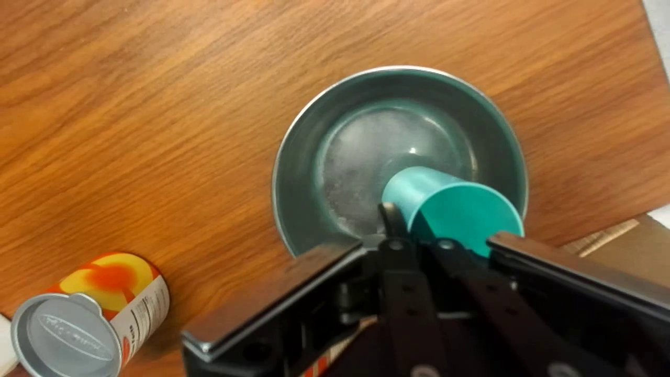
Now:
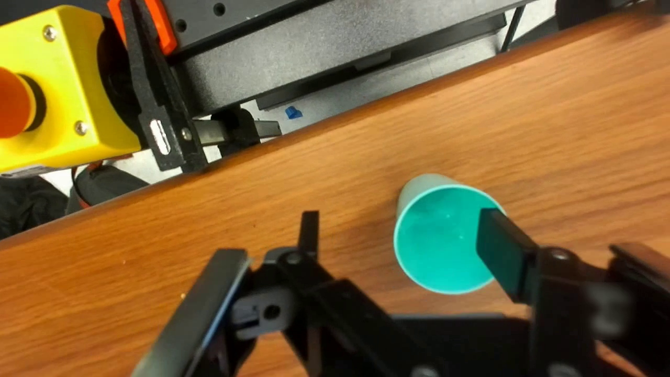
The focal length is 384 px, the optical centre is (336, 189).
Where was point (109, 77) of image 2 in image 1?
out of view
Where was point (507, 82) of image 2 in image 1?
out of view
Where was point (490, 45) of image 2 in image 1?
out of view
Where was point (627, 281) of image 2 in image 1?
on the gripper
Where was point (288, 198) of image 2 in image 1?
out of view
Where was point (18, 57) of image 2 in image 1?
out of view
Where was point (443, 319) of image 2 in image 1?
on the gripper
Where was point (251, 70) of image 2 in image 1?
out of view
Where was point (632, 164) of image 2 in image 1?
out of view
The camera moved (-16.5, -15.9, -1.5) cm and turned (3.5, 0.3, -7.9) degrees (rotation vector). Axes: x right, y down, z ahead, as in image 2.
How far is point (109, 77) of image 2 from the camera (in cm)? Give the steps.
Match in image 1: out of view, so can't triangulate
Depth by eye: about 21.7 cm
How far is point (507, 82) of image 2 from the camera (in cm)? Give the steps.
Match in image 1: out of view, so can't triangulate
Depth by eye: about 21.8 cm
